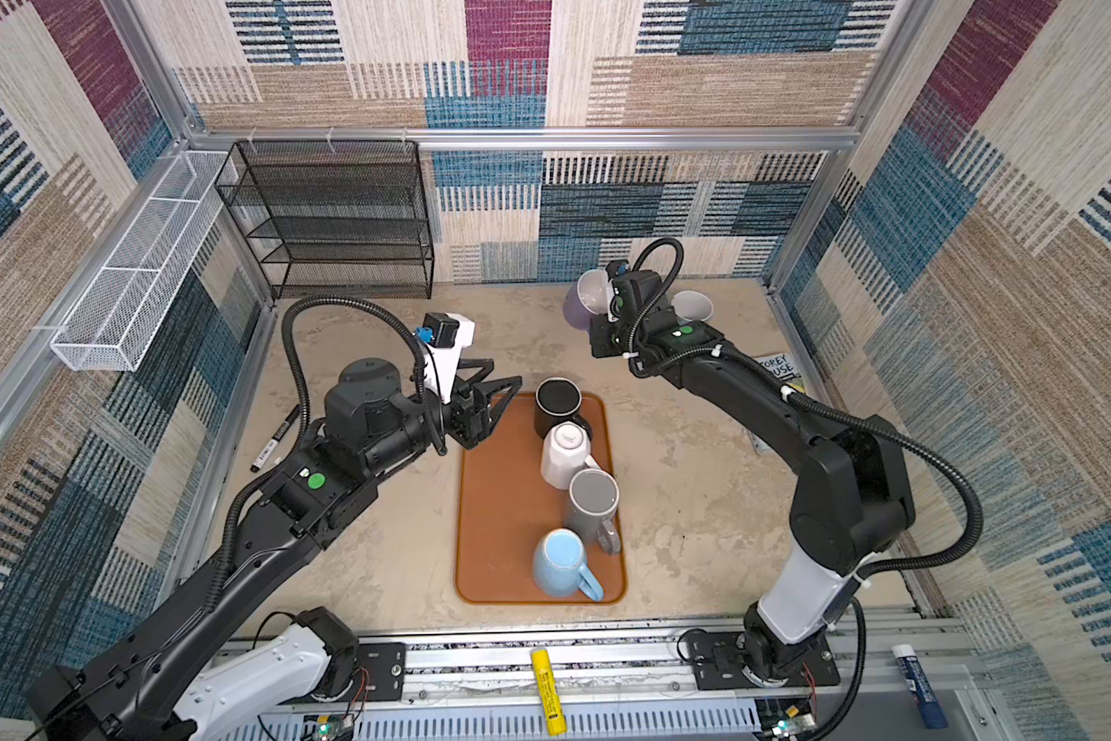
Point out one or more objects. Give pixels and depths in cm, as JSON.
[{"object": "grey mug", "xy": [594, 494], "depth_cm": 79.3}, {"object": "black mug", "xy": [557, 398], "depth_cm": 92.2}, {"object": "black wire shelf rack", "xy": [302, 207], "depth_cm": 110.6}, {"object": "white mug", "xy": [567, 445], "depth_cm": 84.8}]
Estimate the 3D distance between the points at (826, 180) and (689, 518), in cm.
70.5
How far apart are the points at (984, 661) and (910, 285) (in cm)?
55.5
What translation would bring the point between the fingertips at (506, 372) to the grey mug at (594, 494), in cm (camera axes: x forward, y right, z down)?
13.9, 13.3, 19.1
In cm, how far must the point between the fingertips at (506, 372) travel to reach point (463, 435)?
10.9
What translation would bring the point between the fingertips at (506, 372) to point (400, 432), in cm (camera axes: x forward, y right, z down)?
-10.6, -11.0, 5.4
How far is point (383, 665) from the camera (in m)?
0.75
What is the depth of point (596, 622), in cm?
81.0
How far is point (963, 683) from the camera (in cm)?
73.5
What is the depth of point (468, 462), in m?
0.95
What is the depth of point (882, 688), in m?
0.73
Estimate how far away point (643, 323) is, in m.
0.69
